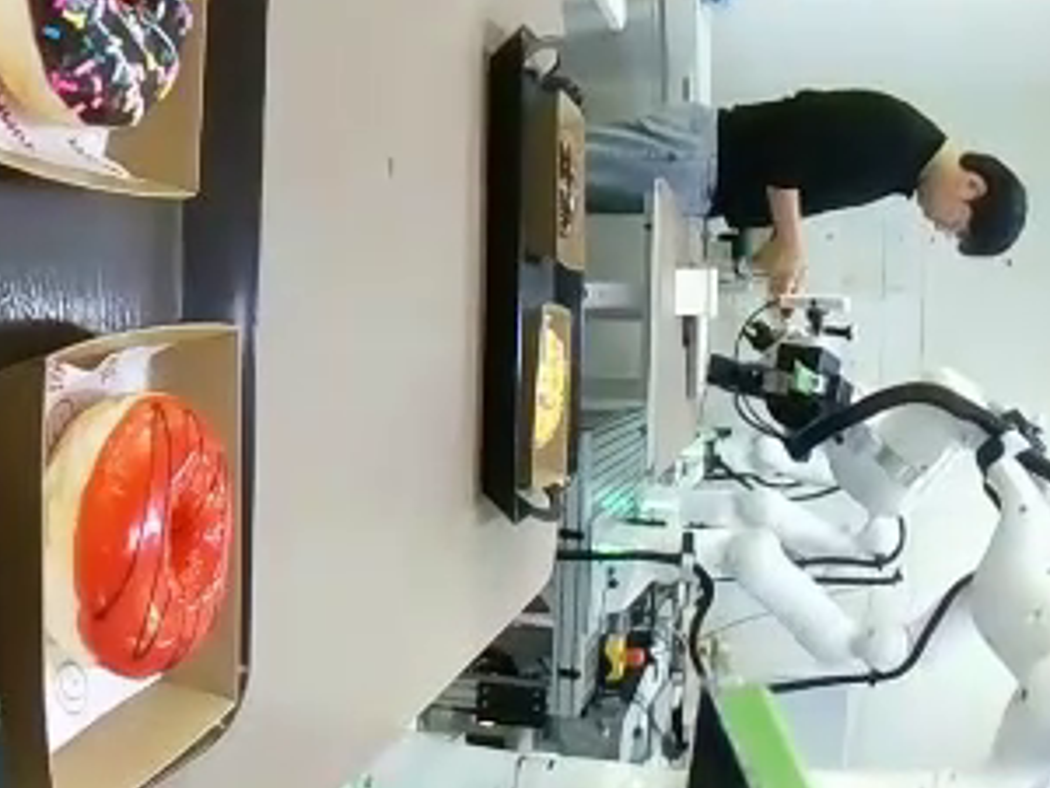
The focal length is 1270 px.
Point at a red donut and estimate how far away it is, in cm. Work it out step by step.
Location: (141, 516)
Edges: (140, 397), (140, 674)
Size in pixels = 674 - 397 = 277 px
Actual size ≈ 8.8 cm
Distance from the camera = focal length · actual size / size in pixels = 1270 · 8.8 / 277 = 40.3 cm
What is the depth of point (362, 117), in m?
0.684
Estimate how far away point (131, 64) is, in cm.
36.5
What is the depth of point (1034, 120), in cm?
430.8
